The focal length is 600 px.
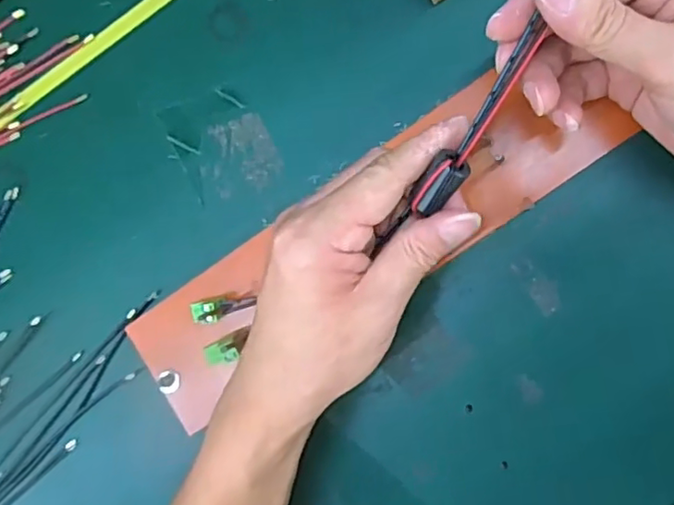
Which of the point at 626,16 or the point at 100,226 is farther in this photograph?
the point at 100,226

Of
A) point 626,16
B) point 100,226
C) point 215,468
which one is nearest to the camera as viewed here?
point 626,16

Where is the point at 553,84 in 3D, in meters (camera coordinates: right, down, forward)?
(0.092, -0.070, 0.234)

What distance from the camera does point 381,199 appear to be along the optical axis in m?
0.26

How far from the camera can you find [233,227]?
360 millimetres

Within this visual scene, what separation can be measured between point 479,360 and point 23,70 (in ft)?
1.05

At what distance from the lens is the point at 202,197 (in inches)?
14.28

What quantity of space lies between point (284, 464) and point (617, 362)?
174 millimetres

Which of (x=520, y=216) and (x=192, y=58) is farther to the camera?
(x=192, y=58)

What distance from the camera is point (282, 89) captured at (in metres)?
0.35

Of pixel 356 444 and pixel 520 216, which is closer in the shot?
pixel 520 216

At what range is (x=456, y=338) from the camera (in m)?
0.33

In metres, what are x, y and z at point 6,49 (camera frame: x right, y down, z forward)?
(-0.193, -0.124, 0.385)

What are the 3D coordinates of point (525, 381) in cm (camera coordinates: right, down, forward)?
(10.3, 6.9, 31.7)

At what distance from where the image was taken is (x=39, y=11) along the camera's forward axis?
1.259ft

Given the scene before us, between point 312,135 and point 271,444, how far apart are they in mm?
161

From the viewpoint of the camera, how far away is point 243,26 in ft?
1.15

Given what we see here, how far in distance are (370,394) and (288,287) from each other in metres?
0.11

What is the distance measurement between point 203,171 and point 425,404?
183mm

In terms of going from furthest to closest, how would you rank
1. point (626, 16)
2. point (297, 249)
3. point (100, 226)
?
point (100, 226)
point (297, 249)
point (626, 16)

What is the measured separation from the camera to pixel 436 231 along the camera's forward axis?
0.27m

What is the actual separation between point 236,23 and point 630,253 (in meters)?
0.26

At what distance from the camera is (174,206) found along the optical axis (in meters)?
0.37
